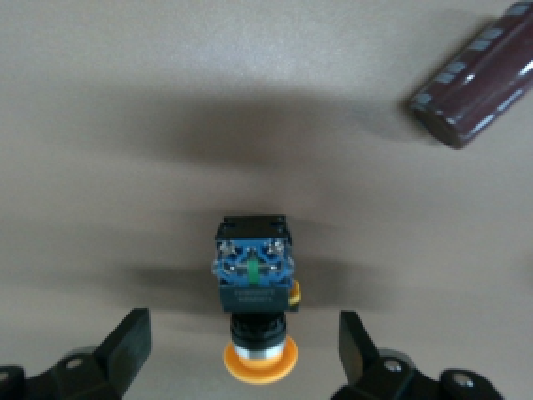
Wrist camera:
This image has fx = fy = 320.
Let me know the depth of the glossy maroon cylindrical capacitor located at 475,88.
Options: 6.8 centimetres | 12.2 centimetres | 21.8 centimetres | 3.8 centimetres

12.2 centimetres

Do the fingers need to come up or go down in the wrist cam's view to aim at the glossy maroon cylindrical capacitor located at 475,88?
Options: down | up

up

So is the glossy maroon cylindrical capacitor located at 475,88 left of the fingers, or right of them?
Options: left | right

right

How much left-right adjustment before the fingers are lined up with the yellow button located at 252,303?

0.3 centimetres right

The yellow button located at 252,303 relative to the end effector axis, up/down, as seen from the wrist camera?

1.3 centimetres up

